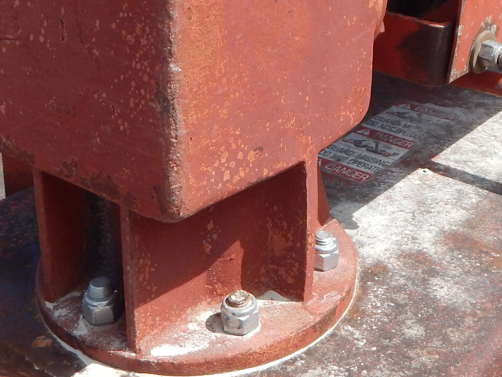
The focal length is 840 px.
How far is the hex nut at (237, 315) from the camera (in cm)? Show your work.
Endpoints: (240, 289), (240, 335)
Actual span ~ 3.7 cm
Apparent span = 335 - 289 = 46 px
Distance from the camera = focal length * actual span / apparent span = 840 * 3.7 / 46 = 67.6 cm
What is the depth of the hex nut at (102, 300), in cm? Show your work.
Endpoints: (101, 275), (101, 325)
Actual span ~ 4.0 cm
Apparent span = 325 - 275 = 50 px
Distance from the camera = focal length * actual span / apparent span = 840 * 4.0 / 50 = 67.2 cm
